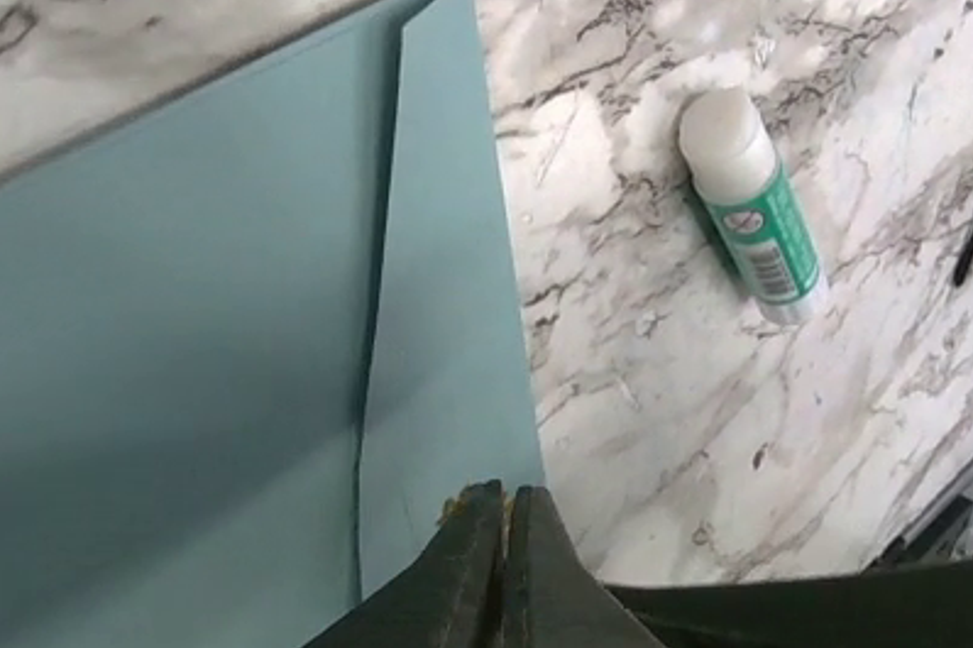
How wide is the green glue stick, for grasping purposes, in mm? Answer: The physical width of the green glue stick comes out to 18 mm.
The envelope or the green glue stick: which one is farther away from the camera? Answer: Between the envelope and the green glue stick, the greater distance from the camera belongs to the green glue stick.
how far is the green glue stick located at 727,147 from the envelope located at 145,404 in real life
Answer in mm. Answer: In the real scene, the envelope located at 145,404 and the green glue stick located at 727,147 are separated by 123 mm, point to point.
